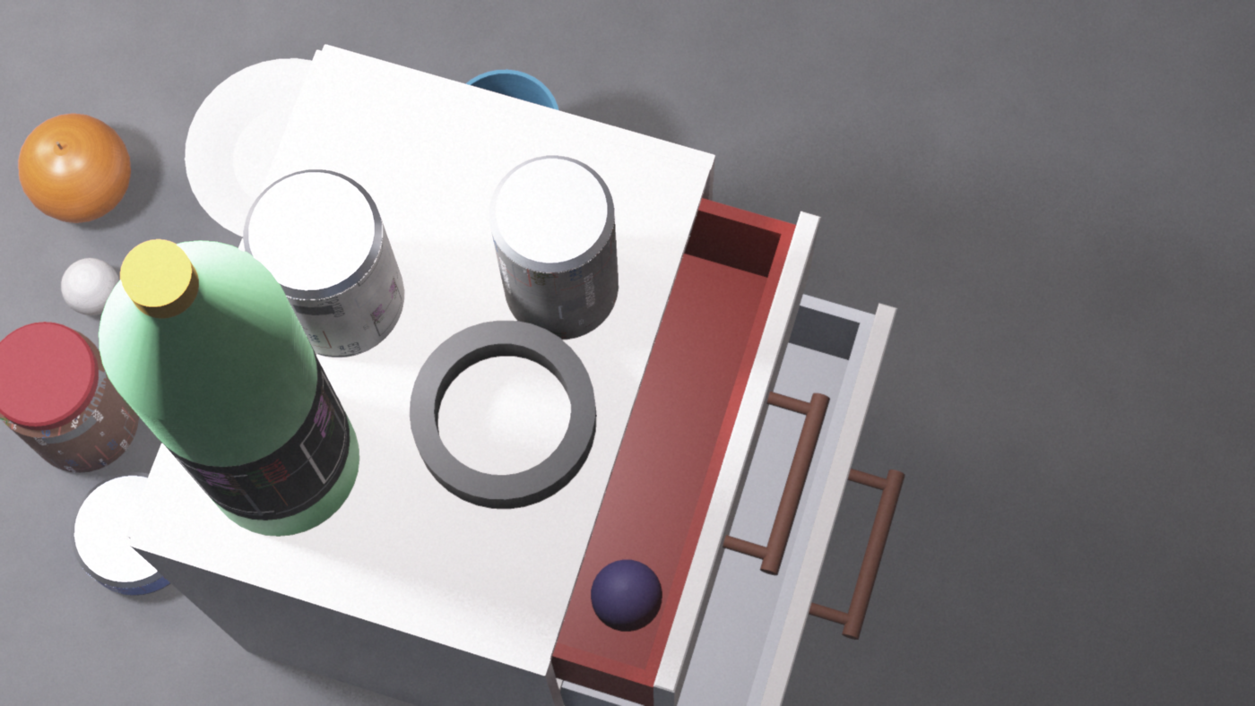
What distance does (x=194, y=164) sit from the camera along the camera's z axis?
1605 mm

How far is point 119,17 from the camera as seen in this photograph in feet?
5.456

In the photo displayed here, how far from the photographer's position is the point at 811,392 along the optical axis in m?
1.428

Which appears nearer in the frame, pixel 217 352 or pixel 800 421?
pixel 217 352

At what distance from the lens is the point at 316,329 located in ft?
3.770

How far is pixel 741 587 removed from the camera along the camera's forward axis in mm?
1389

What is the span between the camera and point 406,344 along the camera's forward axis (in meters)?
1.204

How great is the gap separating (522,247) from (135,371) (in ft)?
0.770

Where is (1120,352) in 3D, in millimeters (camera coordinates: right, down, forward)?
(368, 0, 1567)

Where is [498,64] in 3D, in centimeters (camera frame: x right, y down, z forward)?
(-10.1, -22.6, 164.6)

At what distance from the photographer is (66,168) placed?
1.544m

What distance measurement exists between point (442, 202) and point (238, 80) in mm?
456

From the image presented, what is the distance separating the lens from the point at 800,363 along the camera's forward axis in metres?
1.435

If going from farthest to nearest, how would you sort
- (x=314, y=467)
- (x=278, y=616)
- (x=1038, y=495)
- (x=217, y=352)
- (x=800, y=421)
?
1. (x=1038, y=495)
2. (x=800, y=421)
3. (x=278, y=616)
4. (x=314, y=467)
5. (x=217, y=352)

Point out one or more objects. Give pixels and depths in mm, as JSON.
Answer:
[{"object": "ball", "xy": [89, 286], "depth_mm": 1551}, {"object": "jar", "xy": [63, 398], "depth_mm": 1439}]

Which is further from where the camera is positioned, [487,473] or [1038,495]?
[1038,495]

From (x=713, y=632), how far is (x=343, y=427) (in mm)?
360

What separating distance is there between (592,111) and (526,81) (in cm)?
11.1
